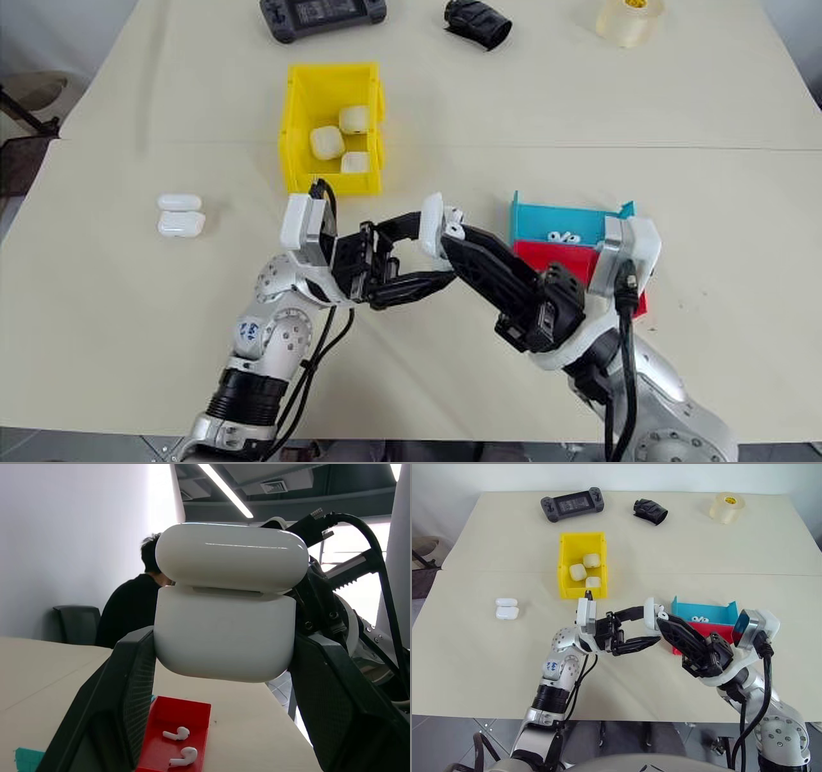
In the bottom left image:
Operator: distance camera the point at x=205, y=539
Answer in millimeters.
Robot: 78 mm.
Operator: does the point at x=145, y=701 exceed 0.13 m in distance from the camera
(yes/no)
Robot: No.
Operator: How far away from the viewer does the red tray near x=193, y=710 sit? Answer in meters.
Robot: 0.332 m.
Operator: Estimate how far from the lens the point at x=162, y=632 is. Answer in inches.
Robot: 3.6 in.
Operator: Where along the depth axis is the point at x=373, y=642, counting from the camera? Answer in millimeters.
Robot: 216 mm.
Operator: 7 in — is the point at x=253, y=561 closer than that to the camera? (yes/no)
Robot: Yes.
